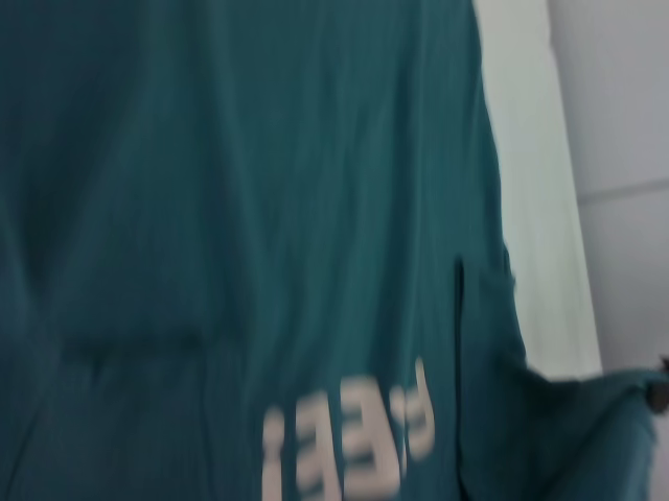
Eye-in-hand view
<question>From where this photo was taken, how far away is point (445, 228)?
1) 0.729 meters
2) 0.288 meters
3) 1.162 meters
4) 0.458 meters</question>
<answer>4</answer>
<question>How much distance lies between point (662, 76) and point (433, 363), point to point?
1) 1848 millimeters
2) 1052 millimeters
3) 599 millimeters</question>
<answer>3</answer>
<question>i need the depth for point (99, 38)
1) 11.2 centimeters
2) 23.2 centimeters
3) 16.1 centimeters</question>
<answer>2</answer>
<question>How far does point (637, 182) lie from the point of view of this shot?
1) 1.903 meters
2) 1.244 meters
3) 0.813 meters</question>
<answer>3</answer>
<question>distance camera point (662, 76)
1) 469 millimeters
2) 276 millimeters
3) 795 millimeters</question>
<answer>3</answer>
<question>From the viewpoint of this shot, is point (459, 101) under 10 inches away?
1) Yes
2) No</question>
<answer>2</answer>
